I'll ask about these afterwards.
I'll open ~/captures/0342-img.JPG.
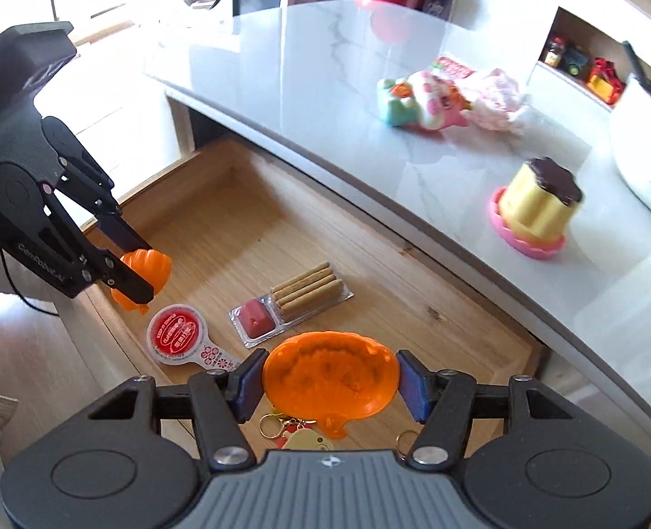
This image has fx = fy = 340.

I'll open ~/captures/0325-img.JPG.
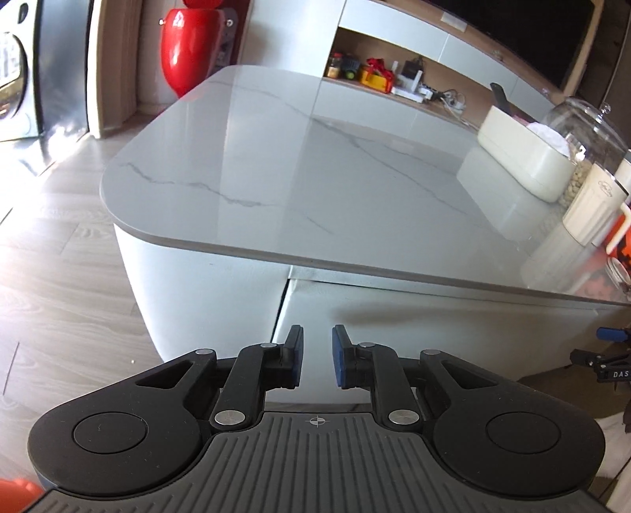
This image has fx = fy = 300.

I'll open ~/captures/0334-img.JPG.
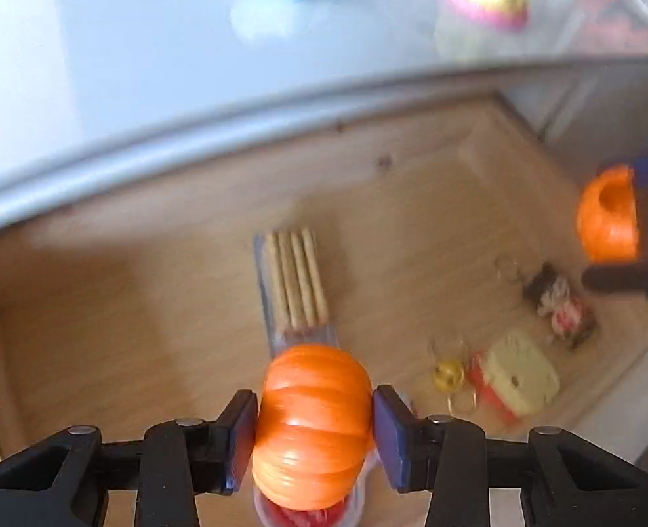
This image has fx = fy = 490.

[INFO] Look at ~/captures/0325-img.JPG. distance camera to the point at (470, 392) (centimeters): 6.4
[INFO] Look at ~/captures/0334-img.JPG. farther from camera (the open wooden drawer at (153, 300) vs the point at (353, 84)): open wooden drawer at (153, 300)
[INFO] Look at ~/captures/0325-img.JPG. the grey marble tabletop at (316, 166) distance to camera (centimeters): 20.5
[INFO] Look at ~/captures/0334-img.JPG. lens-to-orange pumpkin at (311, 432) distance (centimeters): 12.3
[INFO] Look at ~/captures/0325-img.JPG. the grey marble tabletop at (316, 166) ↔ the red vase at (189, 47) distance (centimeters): 84.4
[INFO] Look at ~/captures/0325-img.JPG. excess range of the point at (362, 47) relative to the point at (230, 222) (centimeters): 100.3
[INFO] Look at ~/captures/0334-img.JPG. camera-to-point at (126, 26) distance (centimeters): 15.7
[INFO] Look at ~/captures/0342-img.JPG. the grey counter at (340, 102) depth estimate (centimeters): 25.7
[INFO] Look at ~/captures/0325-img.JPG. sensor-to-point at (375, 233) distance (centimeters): 16.7
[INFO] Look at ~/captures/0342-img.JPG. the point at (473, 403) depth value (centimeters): 7.7
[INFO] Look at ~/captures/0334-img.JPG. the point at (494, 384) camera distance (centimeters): 30.5
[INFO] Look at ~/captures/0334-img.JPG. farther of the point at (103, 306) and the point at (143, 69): point at (103, 306)
